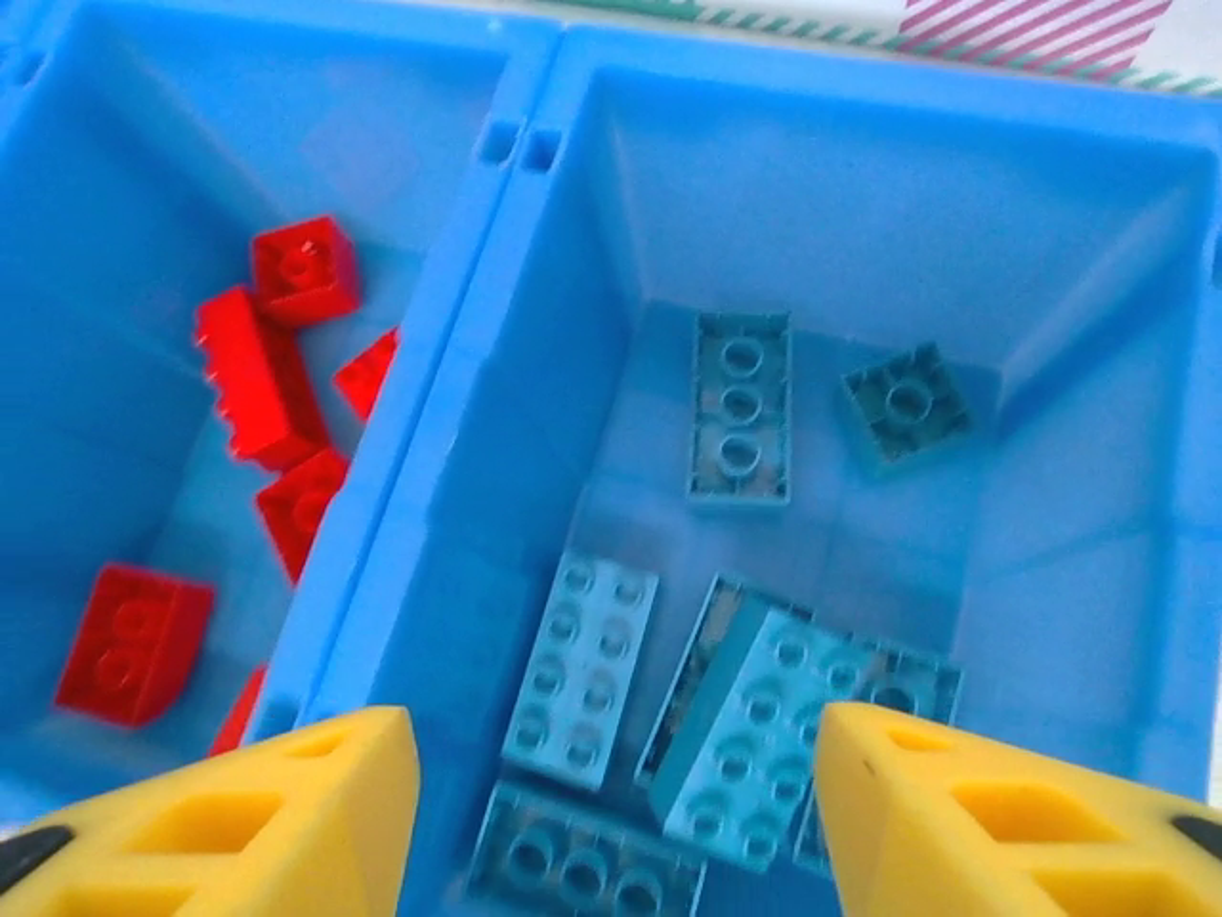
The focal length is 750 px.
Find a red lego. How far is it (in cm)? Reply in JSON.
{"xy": [134, 654], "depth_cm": 24.6}
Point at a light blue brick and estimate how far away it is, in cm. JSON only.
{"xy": [600, 602], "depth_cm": 23.2}
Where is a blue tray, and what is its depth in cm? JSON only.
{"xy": [172, 128], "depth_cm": 24.5}
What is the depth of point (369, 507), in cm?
15.5
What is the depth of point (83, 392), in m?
0.24
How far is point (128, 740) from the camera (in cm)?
25.1
